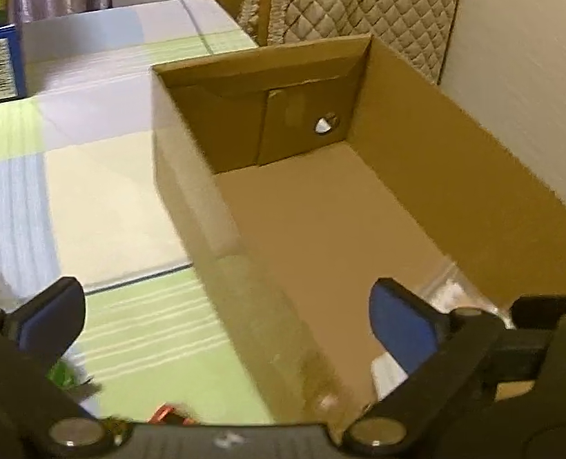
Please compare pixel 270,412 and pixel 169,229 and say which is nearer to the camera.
pixel 270,412
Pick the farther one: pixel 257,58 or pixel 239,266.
pixel 257,58
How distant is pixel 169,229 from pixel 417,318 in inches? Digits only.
13.2
